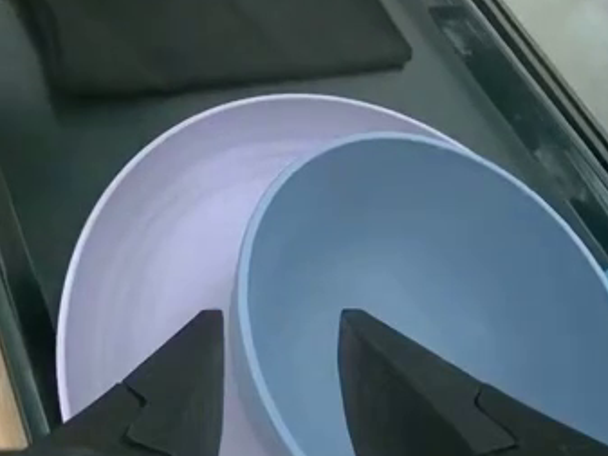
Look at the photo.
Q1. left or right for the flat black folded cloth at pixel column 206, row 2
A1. Left!

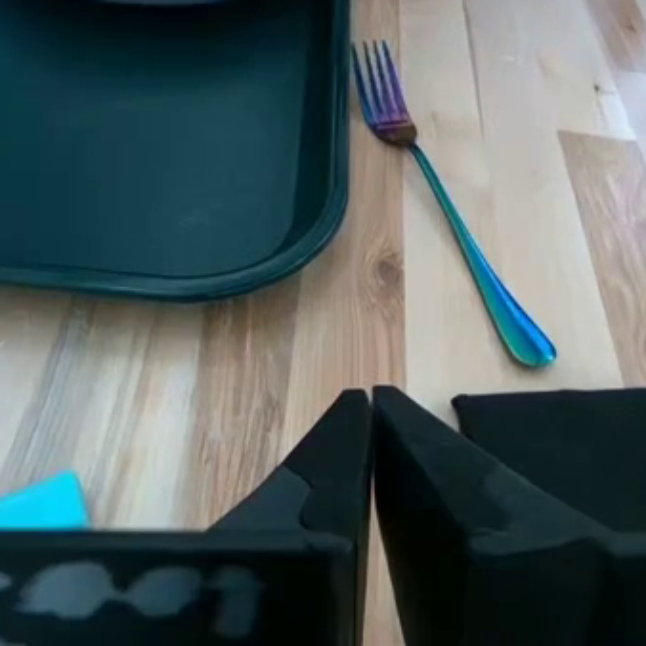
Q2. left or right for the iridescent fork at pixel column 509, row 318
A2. Right!

